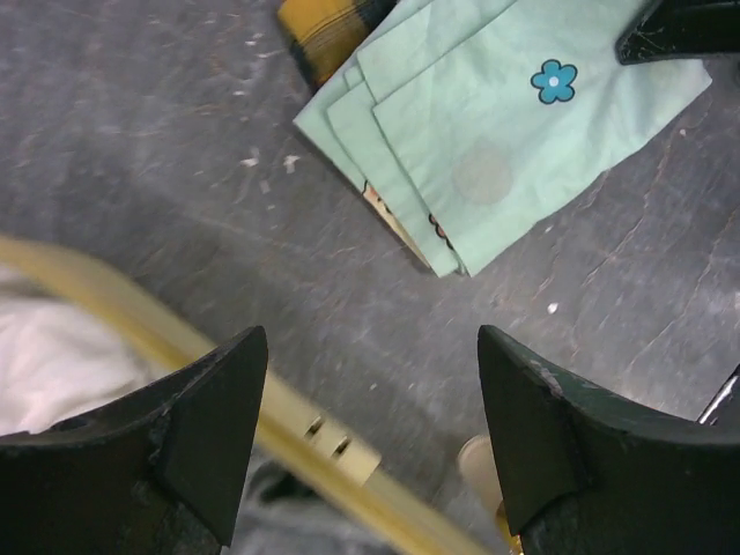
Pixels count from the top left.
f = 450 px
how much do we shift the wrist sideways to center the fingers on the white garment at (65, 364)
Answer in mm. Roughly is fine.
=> 141 left
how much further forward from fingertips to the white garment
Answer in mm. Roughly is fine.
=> 21
